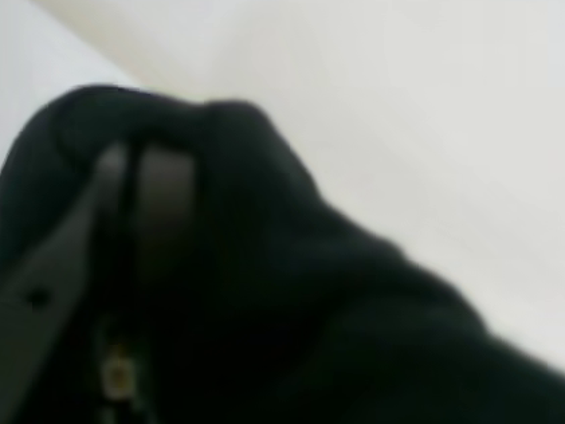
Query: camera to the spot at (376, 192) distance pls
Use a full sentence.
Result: The photo places the spot at (376, 192) at a depth of 66.6 cm.
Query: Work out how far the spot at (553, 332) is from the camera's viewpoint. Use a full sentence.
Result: Along the camera's viewing axis, the spot at (553, 332) is 68.0 cm out.
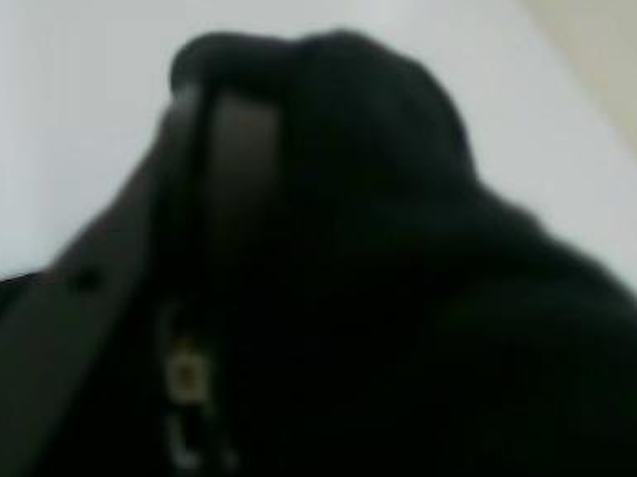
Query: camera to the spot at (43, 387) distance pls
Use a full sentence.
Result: The photo places the spot at (43, 387) at a depth of 7.3 cm.
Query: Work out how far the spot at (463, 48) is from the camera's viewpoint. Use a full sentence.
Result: Along the camera's viewing axis, the spot at (463, 48) is 54.3 cm out.
